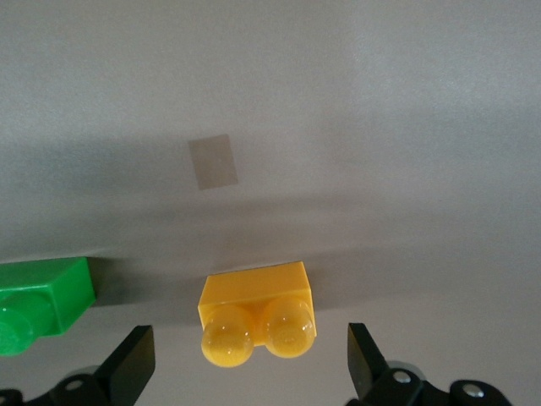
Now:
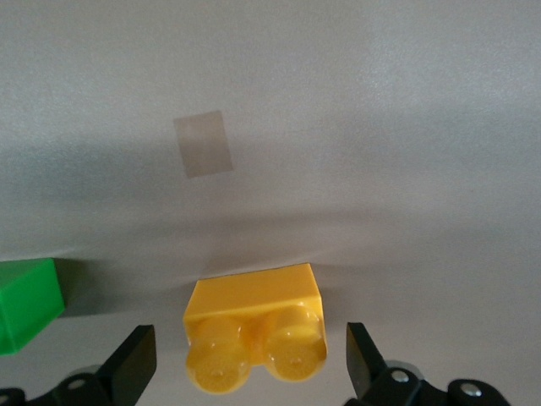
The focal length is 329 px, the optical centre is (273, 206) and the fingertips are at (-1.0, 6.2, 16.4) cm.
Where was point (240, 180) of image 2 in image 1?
[244, 192]
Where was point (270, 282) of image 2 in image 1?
[268, 277]
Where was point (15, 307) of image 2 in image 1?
[61, 297]
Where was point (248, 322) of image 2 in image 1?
[251, 310]
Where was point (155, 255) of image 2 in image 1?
[173, 253]
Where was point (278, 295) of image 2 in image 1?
[275, 288]
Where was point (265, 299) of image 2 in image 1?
[265, 291]
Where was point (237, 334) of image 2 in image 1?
[242, 319]
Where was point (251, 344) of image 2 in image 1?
[254, 327]
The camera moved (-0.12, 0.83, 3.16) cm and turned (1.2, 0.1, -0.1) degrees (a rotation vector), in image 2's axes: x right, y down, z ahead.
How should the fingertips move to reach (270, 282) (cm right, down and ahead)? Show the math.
In image 1: (268, 277)
Lens distortion: small
With the camera's turn undone = (268, 277) rotated by (-1.2, -0.1, 0.1) degrees = (267, 284)
Parallax in x = 267 - 270 = -3 px, too small to triangulate
Estimated depth: about 17.1 cm
Right of the camera = (x - centre x) * depth / focal length = (270 - 273) * 17.1 / 329 = -0.2 cm
Down from the camera = (y - centre y) * depth / focal length = (282 - 206) * 17.1 / 329 = 4.0 cm
From the fingertips = (right, down, depth) - fingertips = (-0.2, 4.0, 17.1) - (-1.0, 6.2, 16.4) = (0.8, -2.2, 0.7) cm
If I closed now, would that point be between the fingertips? no
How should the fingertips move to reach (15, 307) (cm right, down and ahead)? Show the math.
In image 1: (61, 297)
Lens distortion: small
With the camera's turn undone = (61, 297) rotated by (-1.2, -0.1, 0.1) degrees = (59, 304)
Parallax in x = 59 - 15 = 44 px
Pixels from centre = 59 - 273 = -214 px
Depth = (focal length * move right - pixels from centre * move ahead) / parallax = (329 * (-0.12) - (-214) * 3.16) / 44 = (-39.48 - (-676.24)) / 44 = 636.76 / 44 = 14.5 cm
Right of the camera = (x - centre x) * depth / focal length = (15 - 273) * 14.5 / 329 = -11.4 cm
Down from the camera = (y - centre y) * depth / focal length = (307 - 206) * 14.5 / 329 = 4.5 cm
From the fingertips = (right, down, depth) - fingertips = (-11.4, 4.5, 14.5) - (-1.0, 6.2, 16.4) = (-10.4, -1.7, -1.9) cm
If I closed now, would that point be between the fingertips? no
